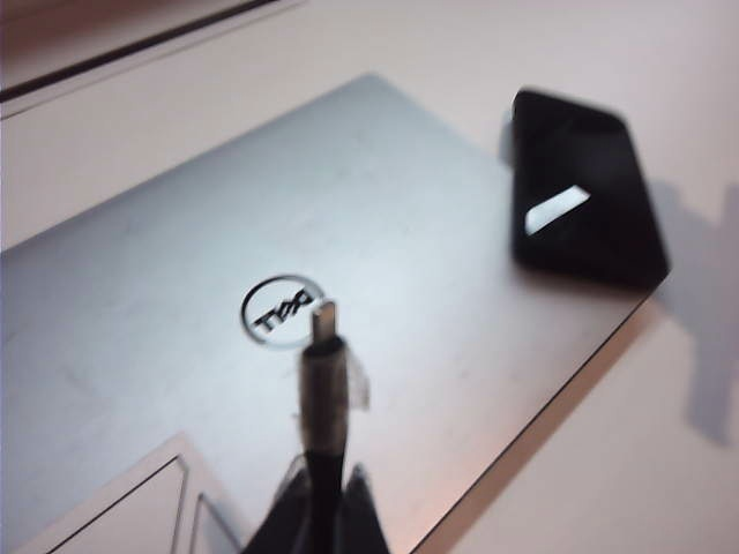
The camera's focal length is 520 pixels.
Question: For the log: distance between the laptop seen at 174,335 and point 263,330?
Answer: 3.9 centimeters or so.

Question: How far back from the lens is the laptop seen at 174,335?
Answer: The laptop seen at 174,335 sits about 23.5 centimeters away.

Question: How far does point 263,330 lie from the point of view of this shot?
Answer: 24.0 centimeters.

